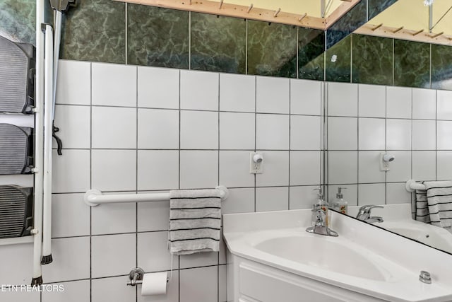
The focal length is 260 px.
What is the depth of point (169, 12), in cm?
124.4
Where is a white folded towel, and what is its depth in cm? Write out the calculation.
Position in the image: (194, 221)
Endpoints: (191, 253), (198, 189)
Apparent span = sqrt((198 - 191)^2 + (253 - 189)^2) = 64 px
Physical span: about 29.3 cm
Depth = focal length * physical span / apparent span = 260 * 29.3 / 64 = 119.0 cm
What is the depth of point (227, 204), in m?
1.30
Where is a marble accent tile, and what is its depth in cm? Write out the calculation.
Position in the image: (157, 37)
Endpoints: (127, 13), (188, 60)
Apparent span = sqrt((188 - 127)^2 + (60 - 13)^2) = 77 px
Physical span: about 36.5 cm
Depth = focal length * physical span / apparent span = 260 * 36.5 / 77 = 123.2 cm
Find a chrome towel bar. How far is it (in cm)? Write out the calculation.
Position in the image: (134, 198)
Endpoints: (83, 199), (227, 192)
Apparent span = sqrt((227 - 83)^2 + (199 - 192)^2) = 144 px
Physical span: about 63.2 cm
Depth = focal length * physical span / apparent span = 260 * 63.2 / 144 = 114.1 cm
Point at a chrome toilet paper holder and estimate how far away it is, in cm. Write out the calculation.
Position in the image: (137, 276)
Endpoints: (128, 277), (168, 278)
Apparent span = sqrt((168 - 128)^2 + (278 - 277)^2) = 40 px
Physical span: about 18.2 cm
Depth = focal length * physical span / apparent span = 260 * 18.2 / 40 = 118.3 cm
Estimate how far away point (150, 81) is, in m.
1.22
